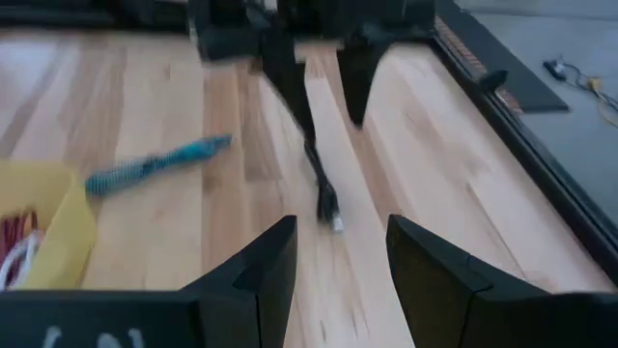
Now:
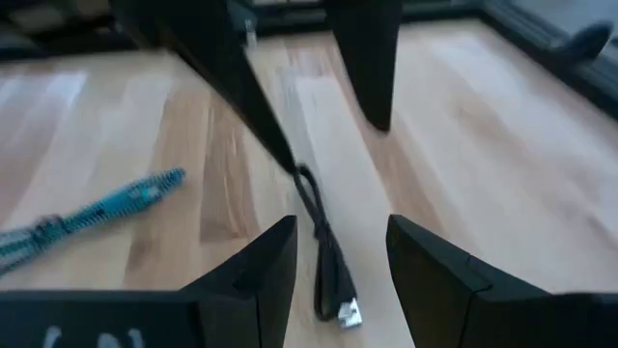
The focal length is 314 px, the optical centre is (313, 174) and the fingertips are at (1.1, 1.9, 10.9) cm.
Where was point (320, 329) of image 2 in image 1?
[321, 230]
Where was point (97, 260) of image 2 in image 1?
[182, 186]
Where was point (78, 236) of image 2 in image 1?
[166, 171]
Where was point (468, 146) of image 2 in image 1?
[410, 140]
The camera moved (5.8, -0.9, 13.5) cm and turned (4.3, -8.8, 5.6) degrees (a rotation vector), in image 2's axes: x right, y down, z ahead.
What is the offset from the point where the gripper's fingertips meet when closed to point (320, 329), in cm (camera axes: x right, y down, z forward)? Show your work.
Same point in image 1: (321, 230)
Lens distortion: small
Corrected for the turn = (321, 230) rotated by (-4.3, 8.8, -5.6) degrees = (377, 252)
Parallax in y = 252 - 329 = -77 px
Pixels from centre = 252 - 174 = 78 px
Depth = (focal length * move down - pixels from centre * move ahead) / parallax = (314 * (-0.9) - 78 * 13.5) / (-77) = (-282.6 - 1053) / (-77) = -1335.6 / (-77) = 17.3 cm
Right of the camera = (x - centre x) * depth / focal length = (320 - 313) * 17.3 / 314 = 0.4 cm
Down from the camera = (y - centre y) * depth / focal length = (329 - 174) * 17.3 / 314 = 8.5 cm
Offset = (right, down, depth) - fingertips = (0.4, 8.5, 17.3) - (1.1, 1.9, 10.9) = (-0.7, 6.6, 6.4) cm
Between the fingers? no
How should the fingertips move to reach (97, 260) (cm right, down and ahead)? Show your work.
Same point in image 1: (182, 186)
Lens distortion: small
Corrected for the turn = (182, 186) rotated by (-4.3, 8.8, -5.6) degrees = (238, 218)
Parallax in x = 238 - 97 = 141 px
Pixels from centre = 238 - 313 = -75 px
Depth = (focal length * move right - pixels from centre * move ahead) / parallax = (314 * 5.8 - (-75) * 13.5) / 141 = (1821.2 - (-1012.5)) / 141 = 2833.7 / 141 = 20.1 cm
Right of the camera ~ -14.0 cm
Down from the camera ~ 5.6 cm
Offset = (right, down, depth) - fingertips = (-14.0, 5.6, 20.1) - (1.1, 1.9, 10.9) = (-15.1, 3.7, 9.2) cm
Between the fingers? no
